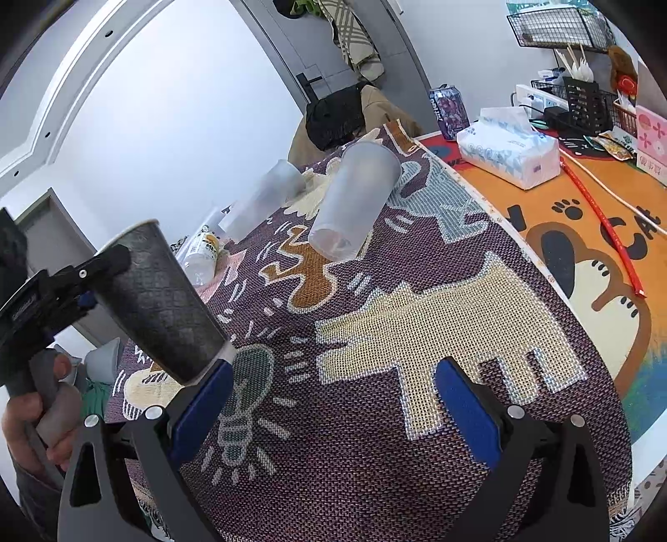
> What's the z-distance of the woven cloth at column 375, row 417 from the camera? Answer in a sentence.
In this image, the depth of the woven cloth at column 375, row 417 is roughly 15.4 centimeters.
> Tell me how far into the scene the dark paper cup at column 161, row 300 sits, measured from the camera. Answer in a sentence.
The dark paper cup at column 161, row 300 is at a depth of 15.6 centimeters.
> What distance separates the woven cloth at column 375, row 417 from the dark paper cup at column 161, row 300? Answer in a sentence.
Between the woven cloth at column 375, row 417 and the dark paper cup at column 161, row 300, the distance is 17.3 centimeters.
